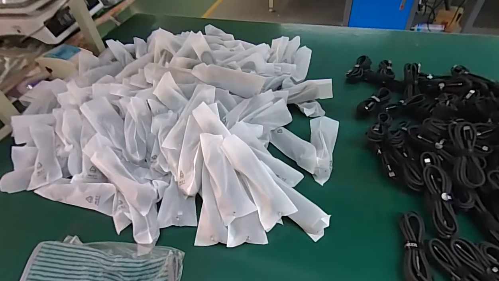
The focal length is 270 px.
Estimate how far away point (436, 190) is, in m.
0.423
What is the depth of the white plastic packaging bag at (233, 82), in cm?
58.8
